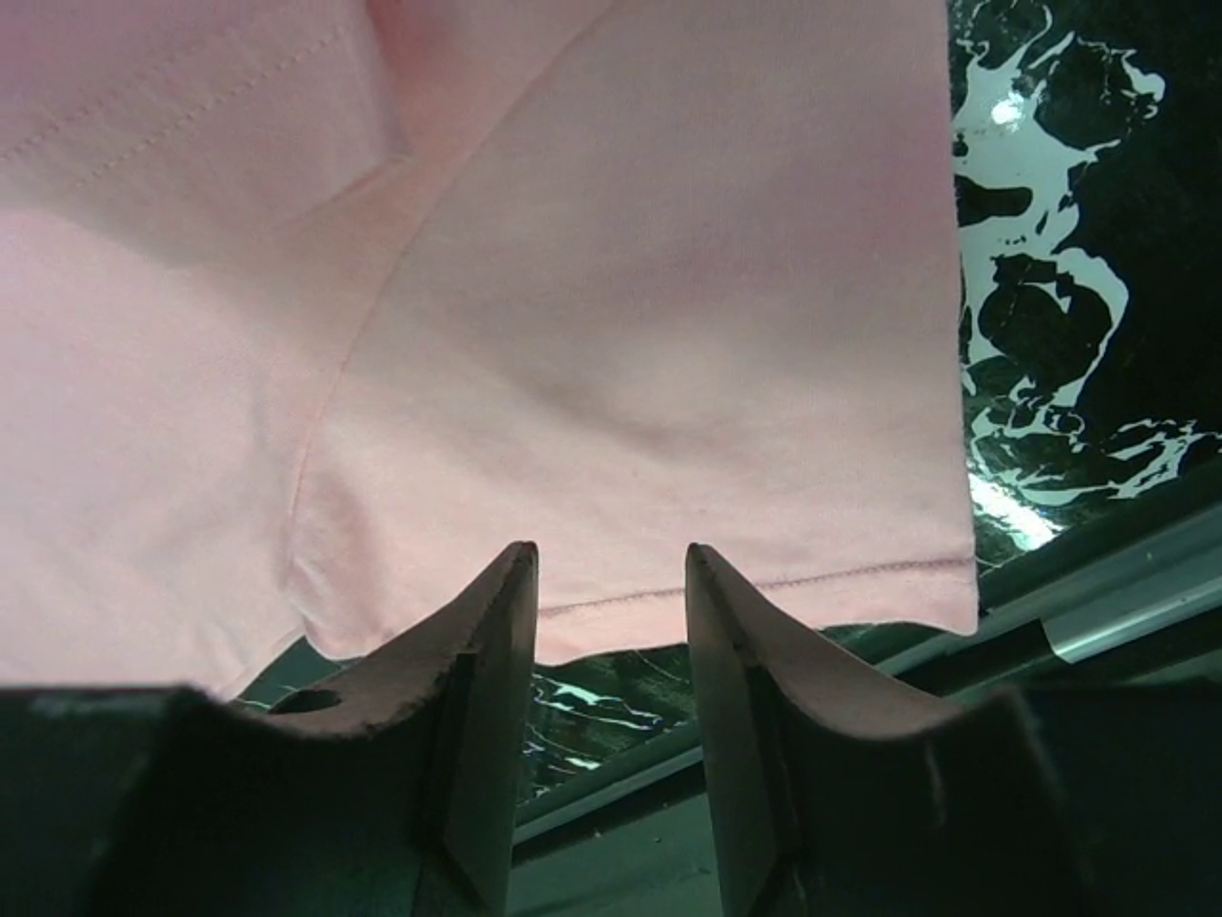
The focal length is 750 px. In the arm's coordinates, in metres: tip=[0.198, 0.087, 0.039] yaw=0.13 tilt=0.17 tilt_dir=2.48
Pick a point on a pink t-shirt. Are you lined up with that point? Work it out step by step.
Pink t-shirt: at (388, 291)
Going straight down, the gripper lands at: (626, 461)
Offset right in the picture ≈ -0.046 m
Offset up in the picture ≈ 0.042 m
Picture right, in the arm's axes = (cos(yaw), sin(yaw)) = (cos(0.13), sin(0.13)) = (0.992, 0.130)
Picture up, in the arm's axes = (-sin(yaw), cos(yaw)) = (-0.130, 0.992)
Move = offset right × picture right + offset up × picture up = -0.046 × (0.992, 0.130) + 0.042 × (-0.130, 0.992) = (-0.051, 0.036) m
New position = tip + move = (0.198, 0.087) + (-0.051, 0.036) = (0.147, 0.123) m
Distance to move = √((-0.051)² + 0.036²) = 0.062 m
Lined up (within 0.02 m)? 0.062 ≥ 0.02, so no
